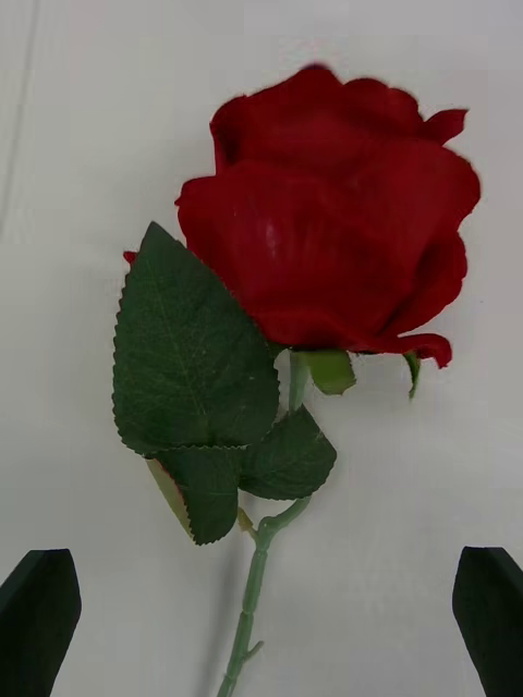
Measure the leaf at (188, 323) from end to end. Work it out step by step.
Actual size ≈ 5.1 cm
Edges: (181, 245), (200, 443)
Size in pixels = √((200 - 181)² + (443 - 245)²) = 199 px
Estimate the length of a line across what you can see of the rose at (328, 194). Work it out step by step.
Actual size ≈ 5.8 cm
Edges: (301, 346), (349, 81)
Size in pixels = √((349 - 301)² + (346 - 81)²) = 269 px
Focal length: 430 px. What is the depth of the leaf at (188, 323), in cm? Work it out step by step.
Depth = focal length · actual size / size in pixels = 430 · 5.1 / 199 = 11.0 cm
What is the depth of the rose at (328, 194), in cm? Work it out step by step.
Depth = focal length · actual size / size in pixels = 430 · 5.8 / 269 = 9.3 cm
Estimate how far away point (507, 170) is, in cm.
14.0
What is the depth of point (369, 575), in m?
0.176
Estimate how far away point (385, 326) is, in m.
0.101
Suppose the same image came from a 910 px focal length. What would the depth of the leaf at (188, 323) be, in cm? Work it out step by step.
Depth = focal length · actual size / size in pixels = 910 · 5.1 / 199 = 23.3 cm
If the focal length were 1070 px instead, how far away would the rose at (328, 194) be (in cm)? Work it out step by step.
Depth = focal length · actual size / size in pixels = 1070 · 5.8 / 269 = 23.1 cm
